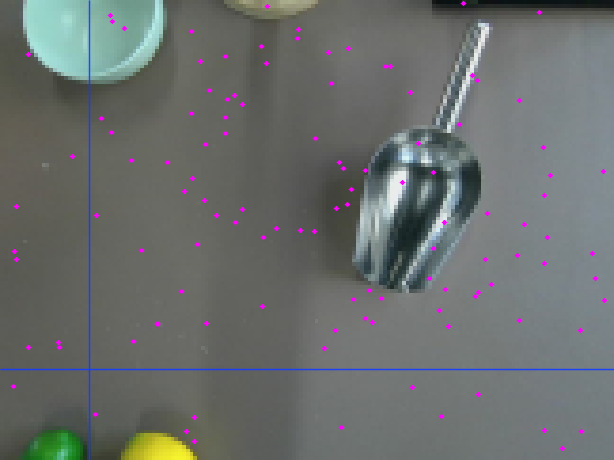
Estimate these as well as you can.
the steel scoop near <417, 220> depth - 40.2 centimeters.
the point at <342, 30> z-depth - 44.4 centimeters.
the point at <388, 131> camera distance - 43.3 centimeters.
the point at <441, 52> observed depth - 43.2 centimeters.
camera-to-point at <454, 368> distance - 41.2 centimeters.
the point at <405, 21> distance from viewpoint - 43.8 centimeters.
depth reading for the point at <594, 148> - 41.2 centimeters.
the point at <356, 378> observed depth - 42.0 centimeters.
